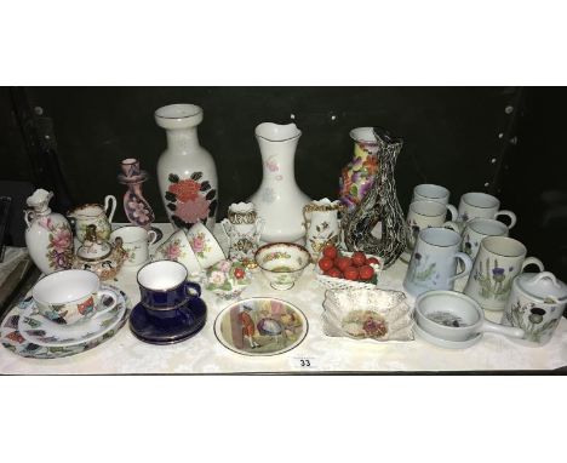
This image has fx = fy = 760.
[request] Camera distance of the white ceramic vase at [185, 169] in m? Just the number.
[reply] 1.26
[request] In this picture, how far from the camera is the spot at pixel [281, 203] in m? Just the number.
[reply] 1.26
[request] What is the distance between the white ceramic vase at [185, 169] and the white ceramic jug at [279, 184], measured point to point in m? Just the number.
[reply] 0.16
[request] How far away does the white ceramic jug sit from the point where this was shot in m? Just the number.
[reply] 1.26
[request] The tall slender vase at [379, 209] is less than 2m from camera, true? True or false?
[reply] True
